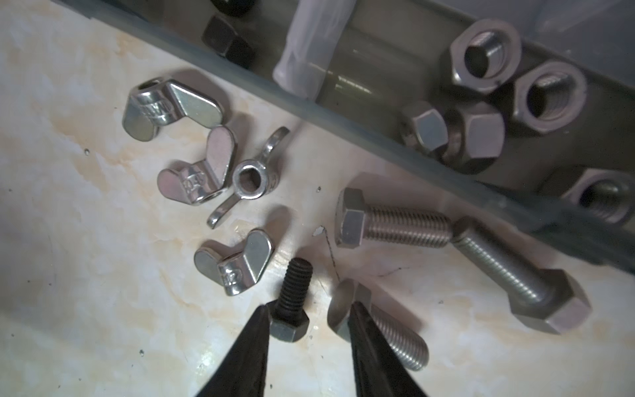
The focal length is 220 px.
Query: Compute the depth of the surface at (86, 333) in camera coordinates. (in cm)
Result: ~15.2 cm
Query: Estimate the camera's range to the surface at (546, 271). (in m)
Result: ~0.097 m
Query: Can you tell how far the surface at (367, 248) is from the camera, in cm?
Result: ~11.7 cm
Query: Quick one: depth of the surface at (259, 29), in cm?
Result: ~10.7 cm
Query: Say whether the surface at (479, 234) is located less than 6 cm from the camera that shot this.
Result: no
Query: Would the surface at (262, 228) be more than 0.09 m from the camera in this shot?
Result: yes
